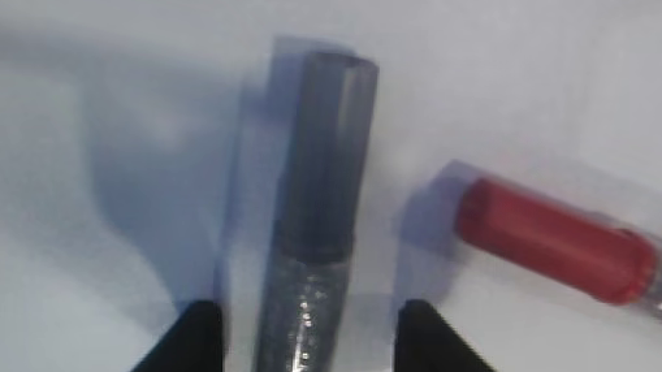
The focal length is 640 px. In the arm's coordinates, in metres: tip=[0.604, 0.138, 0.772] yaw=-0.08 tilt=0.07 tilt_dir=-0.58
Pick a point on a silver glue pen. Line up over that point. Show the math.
Silver glue pen: pixel (303, 315)
Going straight down, the gripper lands at: (309, 346)
Offset right in the image: about -0.002 m
Offset up in the image: about 0.012 m
Image right, in the arm's axes = (cos(yaw), sin(yaw)) = (cos(-0.08), sin(-0.08)) = (0.997, -0.080)
Image up, in the arm's axes = (-sin(yaw), cos(yaw)) = (0.080, 0.997)
Move = offset right * image right + offset up * image up = -0.002 * (0.997, -0.080) + 0.012 * (0.080, 0.997) = (-0.001, 0.012) m
Goal = tip + move = (0.604, 0.138) + (-0.001, 0.012) = (0.603, 0.150) m
Length of the move = sqrt((-0.001)^2 + 0.012^2) = 0.012 m
Lined up before the move (within 0.02 m)? 0.012 < 0.02, so yes
